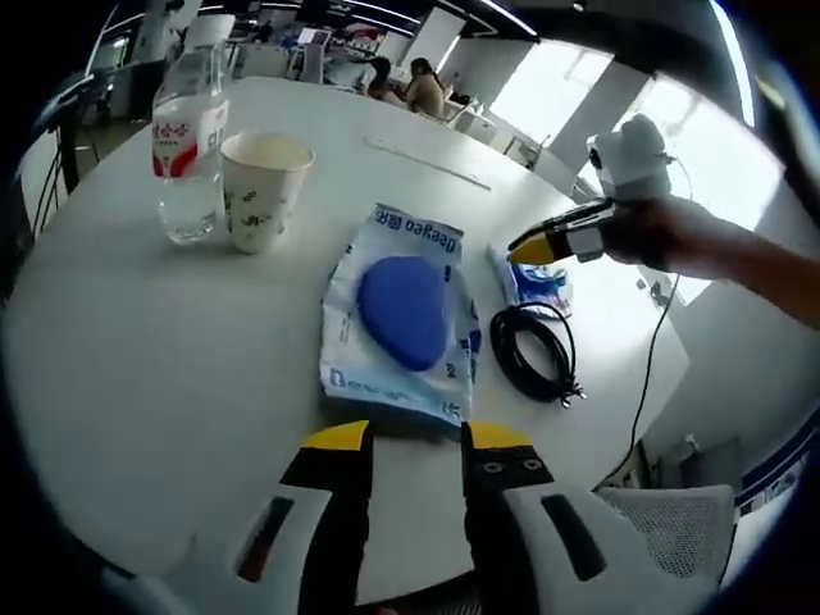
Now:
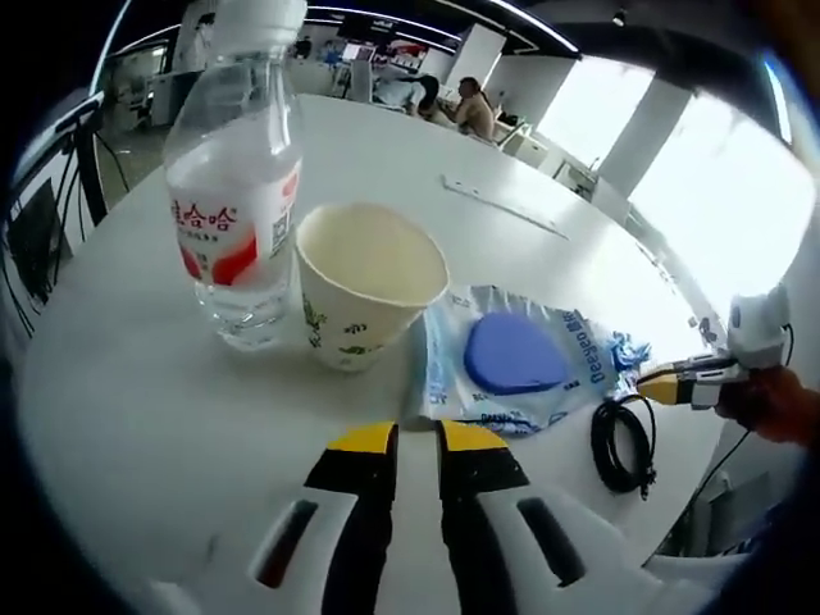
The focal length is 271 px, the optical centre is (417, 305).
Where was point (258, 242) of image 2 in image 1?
[198, 146]
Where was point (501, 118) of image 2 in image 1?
[453, 98]
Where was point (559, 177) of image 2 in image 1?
[509, 153]
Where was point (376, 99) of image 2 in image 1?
[326, 80]
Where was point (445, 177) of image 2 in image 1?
[368, 137]
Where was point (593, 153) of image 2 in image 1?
[545, 131]
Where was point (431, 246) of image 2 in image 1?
[307, 149]
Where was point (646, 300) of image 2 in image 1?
hidden
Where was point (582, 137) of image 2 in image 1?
[533, 116]
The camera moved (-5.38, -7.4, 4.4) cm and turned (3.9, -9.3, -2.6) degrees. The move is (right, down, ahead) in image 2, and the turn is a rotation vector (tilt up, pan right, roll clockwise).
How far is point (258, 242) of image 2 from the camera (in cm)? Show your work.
In image 1: (198, 146)
Lens distortion: too large to triangulate
Depth ≈ 8.7 cm
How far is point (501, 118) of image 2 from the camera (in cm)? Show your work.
In image 1: (453, 98)
Lens distortion: too large to triangulate
Depth ≈ 266.8 cm
